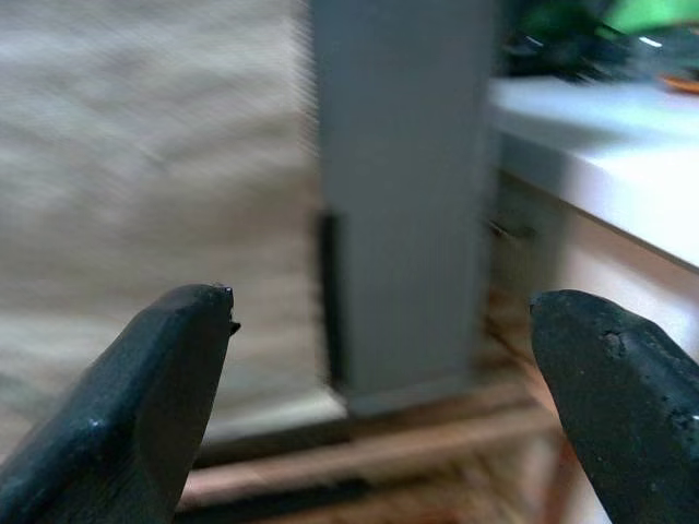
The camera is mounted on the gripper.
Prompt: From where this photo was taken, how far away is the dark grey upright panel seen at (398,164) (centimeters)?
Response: 21.2 centimeters

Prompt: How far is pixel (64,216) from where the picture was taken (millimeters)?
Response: 196 millimeters

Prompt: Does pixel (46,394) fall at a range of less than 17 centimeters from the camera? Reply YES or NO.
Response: NO

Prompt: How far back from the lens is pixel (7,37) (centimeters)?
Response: 16.4 centimeters

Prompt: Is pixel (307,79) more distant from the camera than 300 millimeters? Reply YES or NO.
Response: NO

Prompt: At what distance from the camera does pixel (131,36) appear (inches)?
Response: 6.6 inches

